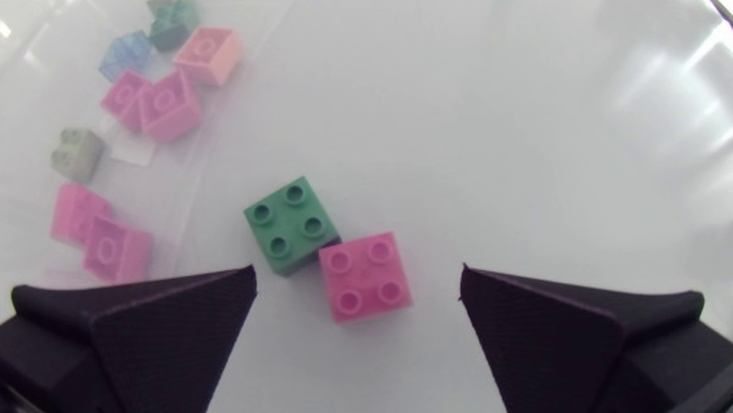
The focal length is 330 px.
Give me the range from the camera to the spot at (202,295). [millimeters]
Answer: 71
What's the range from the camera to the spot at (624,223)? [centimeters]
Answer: 14.7
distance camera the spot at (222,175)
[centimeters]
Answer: 16.0
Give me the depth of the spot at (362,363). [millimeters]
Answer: 132
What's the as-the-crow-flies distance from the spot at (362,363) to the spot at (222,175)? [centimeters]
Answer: 11.6
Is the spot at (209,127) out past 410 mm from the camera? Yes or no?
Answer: no
